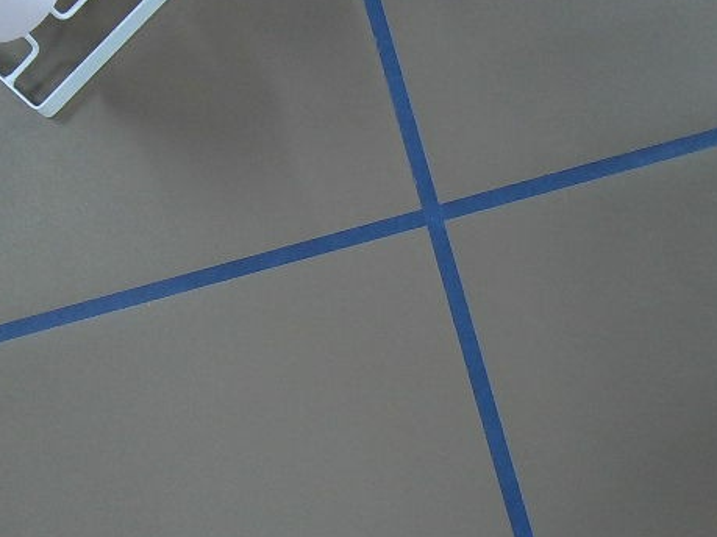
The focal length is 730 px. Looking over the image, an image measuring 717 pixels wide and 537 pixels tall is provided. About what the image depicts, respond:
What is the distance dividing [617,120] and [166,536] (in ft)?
1.131

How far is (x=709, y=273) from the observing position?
0.394 meters

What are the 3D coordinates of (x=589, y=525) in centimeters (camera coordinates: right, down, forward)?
(12.4, 13.8, 37.9)

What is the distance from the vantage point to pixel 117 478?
1.338 feet

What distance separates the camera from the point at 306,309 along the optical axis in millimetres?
413

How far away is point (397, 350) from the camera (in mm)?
404

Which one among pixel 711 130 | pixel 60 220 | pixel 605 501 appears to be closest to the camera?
pixel 605 501

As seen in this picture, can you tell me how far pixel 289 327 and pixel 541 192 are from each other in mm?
162

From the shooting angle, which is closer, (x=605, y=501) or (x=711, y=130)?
(x=605, y=501)

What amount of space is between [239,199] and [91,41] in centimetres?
13.5

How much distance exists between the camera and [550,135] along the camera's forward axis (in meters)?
0.415

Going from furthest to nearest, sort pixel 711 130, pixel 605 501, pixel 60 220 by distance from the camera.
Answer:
pixel 60 220, pixel 711 130, pixel 605 501

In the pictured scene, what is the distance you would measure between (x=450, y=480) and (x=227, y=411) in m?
0.130

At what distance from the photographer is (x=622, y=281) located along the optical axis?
1.307 feet

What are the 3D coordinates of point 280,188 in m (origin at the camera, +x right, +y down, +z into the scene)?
(-0.045, -0.046, 0.426)

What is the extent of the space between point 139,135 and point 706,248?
33.2 centimetres

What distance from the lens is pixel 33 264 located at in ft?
1.421

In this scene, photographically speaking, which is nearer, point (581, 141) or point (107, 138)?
point (581, 141)

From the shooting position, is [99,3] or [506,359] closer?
[506,359]

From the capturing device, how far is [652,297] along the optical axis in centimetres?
39.5

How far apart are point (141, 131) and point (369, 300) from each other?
0.555 ft

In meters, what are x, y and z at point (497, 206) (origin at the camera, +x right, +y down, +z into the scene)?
(0.079, -0.035, 0.412)

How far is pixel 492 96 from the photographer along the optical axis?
0.422 m
